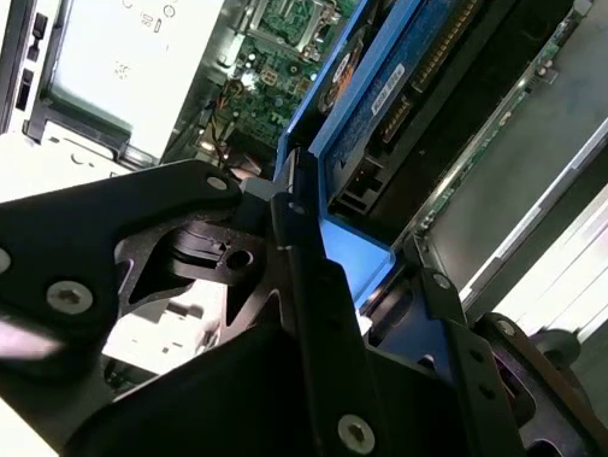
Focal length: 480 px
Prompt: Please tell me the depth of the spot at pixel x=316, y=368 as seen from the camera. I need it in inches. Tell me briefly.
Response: The distance between the lens and the spot at pixel x=316, y=368 is 2.8 in.

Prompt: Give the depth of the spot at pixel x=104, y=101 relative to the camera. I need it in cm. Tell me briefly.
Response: Measured from the camera, the spot at pixel x=104, y=101 is 29.6 cm away.

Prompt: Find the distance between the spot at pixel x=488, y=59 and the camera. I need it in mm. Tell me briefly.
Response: The spot at pixel x=488, y=59 sits 118 mm from the camera.

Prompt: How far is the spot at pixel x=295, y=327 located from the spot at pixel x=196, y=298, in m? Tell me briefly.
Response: Straight-line distance, the spot at pixel x=295, y=327 to the spot at pixel x=196, y=298: 0.497 m.

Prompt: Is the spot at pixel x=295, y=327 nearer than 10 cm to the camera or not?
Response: Yes.

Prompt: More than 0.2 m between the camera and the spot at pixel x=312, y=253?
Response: No.

